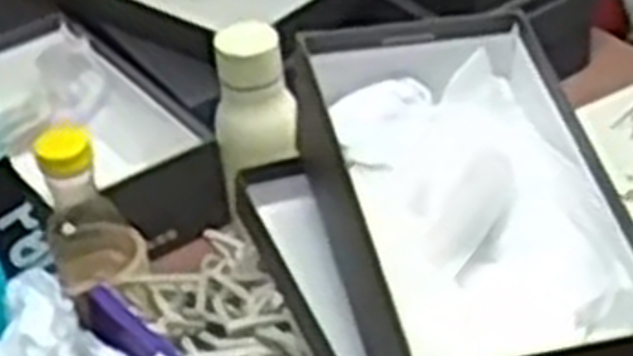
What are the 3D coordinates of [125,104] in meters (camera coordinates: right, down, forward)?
(-0.172, -0.066, 1.315)

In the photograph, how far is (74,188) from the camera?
3.516 ft

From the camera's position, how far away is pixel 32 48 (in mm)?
1388

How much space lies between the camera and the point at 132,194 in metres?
1.242

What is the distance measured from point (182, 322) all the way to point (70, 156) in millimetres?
155

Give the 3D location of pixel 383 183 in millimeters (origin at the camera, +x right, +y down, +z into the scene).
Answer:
(40, 3, 844)

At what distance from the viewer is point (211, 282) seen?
1.011 meters

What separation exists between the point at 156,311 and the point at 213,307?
0.063 meters

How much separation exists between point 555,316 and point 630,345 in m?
0.094

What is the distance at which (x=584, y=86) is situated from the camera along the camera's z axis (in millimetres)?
1421

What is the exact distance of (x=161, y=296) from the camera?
104.0 cm

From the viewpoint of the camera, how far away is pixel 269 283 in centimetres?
95.3

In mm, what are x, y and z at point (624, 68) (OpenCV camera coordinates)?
(310, -111, 1413)

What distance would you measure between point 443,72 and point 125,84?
439 mm

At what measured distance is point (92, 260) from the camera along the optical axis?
1129 millimetres

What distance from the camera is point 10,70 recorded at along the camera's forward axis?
1.350m
